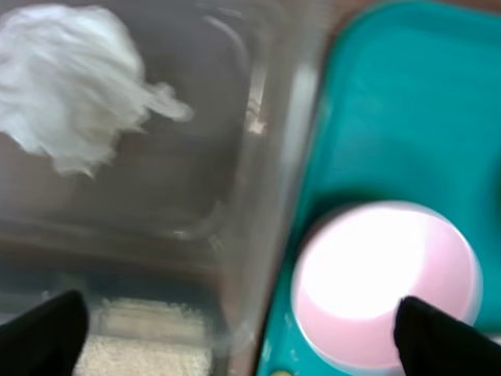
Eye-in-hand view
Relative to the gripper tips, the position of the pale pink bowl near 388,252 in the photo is higher.
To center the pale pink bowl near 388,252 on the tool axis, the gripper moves 111 mm right and 83 mm down.
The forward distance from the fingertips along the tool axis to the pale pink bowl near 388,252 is 137 mm.
